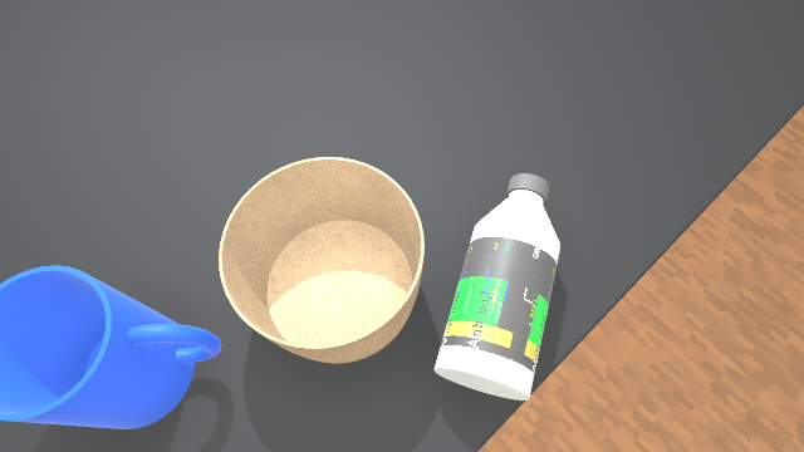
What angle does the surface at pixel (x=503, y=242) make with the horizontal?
20 deg.
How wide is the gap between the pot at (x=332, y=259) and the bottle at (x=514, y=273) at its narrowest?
1.0 inches.
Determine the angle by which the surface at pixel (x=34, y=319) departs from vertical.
0 deg.
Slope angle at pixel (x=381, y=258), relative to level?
0 deg.
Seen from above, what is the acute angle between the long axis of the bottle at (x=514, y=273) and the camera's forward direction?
20 deg.
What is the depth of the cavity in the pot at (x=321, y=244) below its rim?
3.3 inches.
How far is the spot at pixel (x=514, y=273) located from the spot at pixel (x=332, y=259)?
5.7 inches.
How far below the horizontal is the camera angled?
66 deg.
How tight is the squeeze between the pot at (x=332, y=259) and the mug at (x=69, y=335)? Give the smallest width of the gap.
0.9 inches.
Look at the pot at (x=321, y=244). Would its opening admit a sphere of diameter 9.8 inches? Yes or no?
No.
